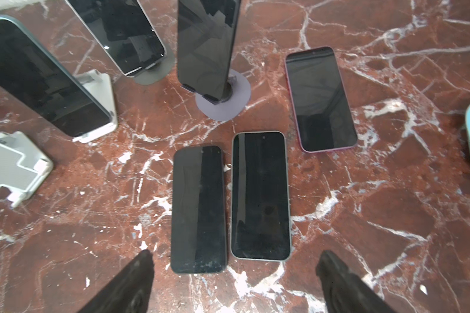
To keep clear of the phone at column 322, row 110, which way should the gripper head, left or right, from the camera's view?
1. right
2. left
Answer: 2.
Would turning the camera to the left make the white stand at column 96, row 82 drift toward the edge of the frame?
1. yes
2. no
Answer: 2.
